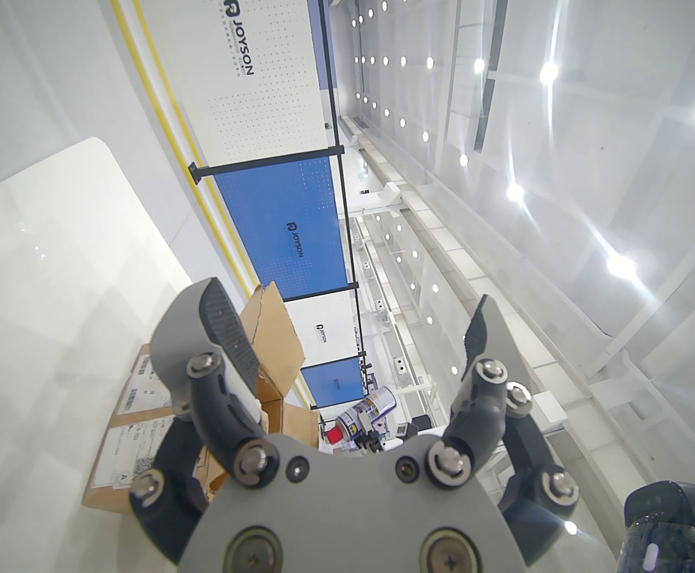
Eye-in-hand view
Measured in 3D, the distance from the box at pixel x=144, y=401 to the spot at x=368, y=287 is one thousand sixty-four centimetres.
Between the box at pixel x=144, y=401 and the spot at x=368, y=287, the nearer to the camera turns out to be the box at pixel x=144, y=401.
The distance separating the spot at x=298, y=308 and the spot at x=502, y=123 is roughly eight hundred forty-nine centimetres.
